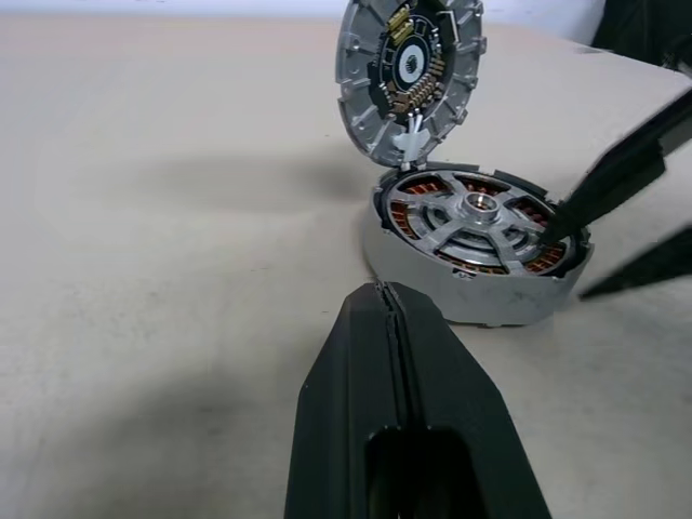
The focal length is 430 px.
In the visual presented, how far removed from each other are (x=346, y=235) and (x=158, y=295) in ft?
0.287

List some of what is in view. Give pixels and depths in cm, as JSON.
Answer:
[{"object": "spoked rotor", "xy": [411, 65], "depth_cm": 19.0}]

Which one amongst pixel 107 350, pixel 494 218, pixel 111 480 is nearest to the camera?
pixel 111 480

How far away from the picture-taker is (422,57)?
0.192 m

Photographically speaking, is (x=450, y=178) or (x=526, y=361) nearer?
(x=526, y=361)

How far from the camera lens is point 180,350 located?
0.138 m

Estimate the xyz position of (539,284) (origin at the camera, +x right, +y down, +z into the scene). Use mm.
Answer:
(71, 8, 153)

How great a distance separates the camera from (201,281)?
0.540 feet

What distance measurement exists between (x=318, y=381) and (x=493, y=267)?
0.362 ft

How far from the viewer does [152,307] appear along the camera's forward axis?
15.2 centimetres

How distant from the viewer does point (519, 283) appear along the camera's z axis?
151 mm

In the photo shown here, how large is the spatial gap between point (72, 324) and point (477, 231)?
153mm

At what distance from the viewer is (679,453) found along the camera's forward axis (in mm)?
122

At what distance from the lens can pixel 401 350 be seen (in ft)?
0.228

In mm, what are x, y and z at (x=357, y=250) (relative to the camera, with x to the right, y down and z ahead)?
(6, -6, 194)

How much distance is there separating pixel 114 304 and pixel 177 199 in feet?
0.236

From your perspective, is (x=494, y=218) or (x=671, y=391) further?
(x=494, y=218)

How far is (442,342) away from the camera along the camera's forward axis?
7.1 centimetres
